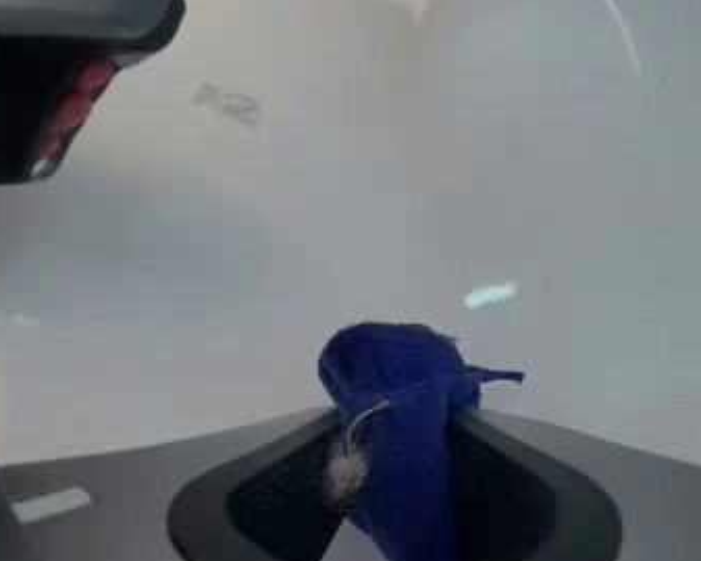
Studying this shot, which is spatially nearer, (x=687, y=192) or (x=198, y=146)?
(x=687, y=192)

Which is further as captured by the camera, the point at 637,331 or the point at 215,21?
the point at 215,21

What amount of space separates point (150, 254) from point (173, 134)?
0.350ft

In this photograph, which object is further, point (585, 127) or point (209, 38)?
point (209, 38)

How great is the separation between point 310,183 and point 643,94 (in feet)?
0.914

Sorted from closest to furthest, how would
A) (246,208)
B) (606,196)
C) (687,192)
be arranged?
(687,192)
(606,196)
(246,208)

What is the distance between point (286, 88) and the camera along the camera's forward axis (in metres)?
0.299

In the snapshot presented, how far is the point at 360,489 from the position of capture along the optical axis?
96 millimetres

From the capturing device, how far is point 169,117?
0.224 meters

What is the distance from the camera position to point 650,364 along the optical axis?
12.1 cm

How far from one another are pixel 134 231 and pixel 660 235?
32.1 centimetres

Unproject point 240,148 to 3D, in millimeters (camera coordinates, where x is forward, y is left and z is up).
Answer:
(246, 94, 107)

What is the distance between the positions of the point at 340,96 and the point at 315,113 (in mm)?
55

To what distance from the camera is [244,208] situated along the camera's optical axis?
22.5 centimetres

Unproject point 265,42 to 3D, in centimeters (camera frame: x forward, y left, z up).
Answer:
(30.8, 10.9, 27.2)

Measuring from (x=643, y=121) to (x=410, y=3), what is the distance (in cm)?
50.8

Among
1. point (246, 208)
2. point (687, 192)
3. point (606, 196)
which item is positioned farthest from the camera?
point (246, 208)

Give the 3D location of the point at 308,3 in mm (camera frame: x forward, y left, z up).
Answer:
(368, 78, 405)

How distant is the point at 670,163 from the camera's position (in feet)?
0.415

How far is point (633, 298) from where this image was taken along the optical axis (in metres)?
0.137

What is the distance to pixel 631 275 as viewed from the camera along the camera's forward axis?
14.1 cm

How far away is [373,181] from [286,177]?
8.8 cm

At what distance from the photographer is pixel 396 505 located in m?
0.092
